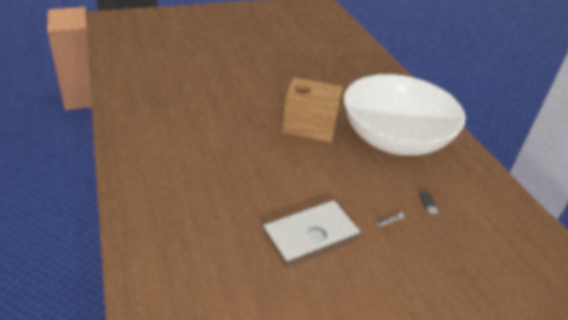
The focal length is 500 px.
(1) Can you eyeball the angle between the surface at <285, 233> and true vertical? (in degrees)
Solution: 90°
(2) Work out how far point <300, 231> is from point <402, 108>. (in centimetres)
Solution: 37.1 centimeters
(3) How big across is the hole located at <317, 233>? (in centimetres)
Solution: 2.8 centimeters
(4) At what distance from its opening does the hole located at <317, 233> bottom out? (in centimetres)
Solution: 1.1 centimeters
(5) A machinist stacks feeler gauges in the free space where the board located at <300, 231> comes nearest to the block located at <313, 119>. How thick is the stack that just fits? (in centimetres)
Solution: 15.8 centimeters
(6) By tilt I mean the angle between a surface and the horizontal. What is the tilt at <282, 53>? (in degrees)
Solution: 0°
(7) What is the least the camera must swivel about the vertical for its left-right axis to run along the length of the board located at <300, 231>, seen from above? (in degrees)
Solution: 29°
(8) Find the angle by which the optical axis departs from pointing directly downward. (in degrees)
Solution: 50°
